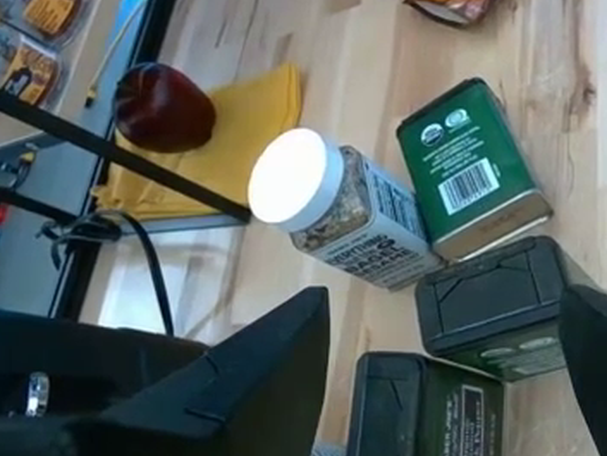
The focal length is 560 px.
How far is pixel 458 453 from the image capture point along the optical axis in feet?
0.692

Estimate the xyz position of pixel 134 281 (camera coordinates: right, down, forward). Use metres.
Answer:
(-0.141, 0.045, 0.499)

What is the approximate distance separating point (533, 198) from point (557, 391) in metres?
0.088

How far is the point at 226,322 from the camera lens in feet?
1.318

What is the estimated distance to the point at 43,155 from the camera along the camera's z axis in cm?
285.0

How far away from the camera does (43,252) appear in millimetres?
2493

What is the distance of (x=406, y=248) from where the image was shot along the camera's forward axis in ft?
0.885

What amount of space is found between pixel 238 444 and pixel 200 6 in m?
0.593

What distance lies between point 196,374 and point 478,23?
32.8 centimetres

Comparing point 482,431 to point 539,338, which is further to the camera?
point 482,431

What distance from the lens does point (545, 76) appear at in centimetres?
29.4

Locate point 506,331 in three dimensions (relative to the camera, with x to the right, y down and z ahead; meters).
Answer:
(0.070, 0.036, 0.185)

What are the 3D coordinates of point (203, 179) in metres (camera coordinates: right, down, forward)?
(-0.080, -0.040, 0.471)

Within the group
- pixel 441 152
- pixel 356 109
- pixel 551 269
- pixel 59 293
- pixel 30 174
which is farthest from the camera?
pixel 30 174

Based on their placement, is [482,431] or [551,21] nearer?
[482,431]

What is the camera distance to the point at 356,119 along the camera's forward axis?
1.252ft

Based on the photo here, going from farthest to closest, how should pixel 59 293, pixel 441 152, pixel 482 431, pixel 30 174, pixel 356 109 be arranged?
pixel 30 174
pixel 59 293
pixel 356 109
pixel 441 152
pixel 482 431

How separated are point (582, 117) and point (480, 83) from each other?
56 millimetres

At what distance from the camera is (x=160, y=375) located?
34.4 centimetres

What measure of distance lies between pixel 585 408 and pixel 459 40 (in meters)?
0.301

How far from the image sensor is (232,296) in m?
0.405

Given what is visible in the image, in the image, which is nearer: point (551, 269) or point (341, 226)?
point (551, 269)

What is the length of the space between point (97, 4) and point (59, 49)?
0.035 meters
